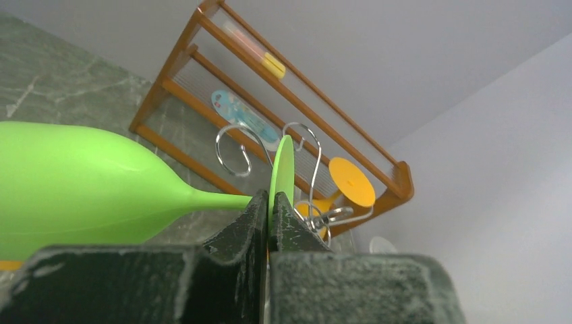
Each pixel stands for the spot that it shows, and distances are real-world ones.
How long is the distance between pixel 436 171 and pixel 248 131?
1.824 feet

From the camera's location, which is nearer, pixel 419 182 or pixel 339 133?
pixel 339 133

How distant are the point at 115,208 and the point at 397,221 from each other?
827 millimetres

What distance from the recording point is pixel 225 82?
60.0cm

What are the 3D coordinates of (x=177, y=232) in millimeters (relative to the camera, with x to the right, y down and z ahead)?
(-199, 126, 534)

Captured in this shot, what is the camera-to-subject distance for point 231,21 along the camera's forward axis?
466 millimetres

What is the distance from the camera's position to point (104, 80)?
1.959 feet

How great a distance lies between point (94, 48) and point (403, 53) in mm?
690

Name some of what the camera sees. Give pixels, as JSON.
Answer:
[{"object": "green wine glass", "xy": [88, 183]}]

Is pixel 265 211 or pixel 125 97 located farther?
pixel 125 97

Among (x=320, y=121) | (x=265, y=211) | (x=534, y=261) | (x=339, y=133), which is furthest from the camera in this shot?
(x=534, y=261)

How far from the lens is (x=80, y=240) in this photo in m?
0.14

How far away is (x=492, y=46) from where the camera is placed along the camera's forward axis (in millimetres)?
692

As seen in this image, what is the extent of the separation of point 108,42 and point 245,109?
1.049 ft

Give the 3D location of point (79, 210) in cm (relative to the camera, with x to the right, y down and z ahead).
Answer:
(-9.5, 2.2, 13.4)

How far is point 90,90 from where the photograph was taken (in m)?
0.56

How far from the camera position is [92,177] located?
0.443 feet

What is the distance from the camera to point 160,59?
0.64 metres
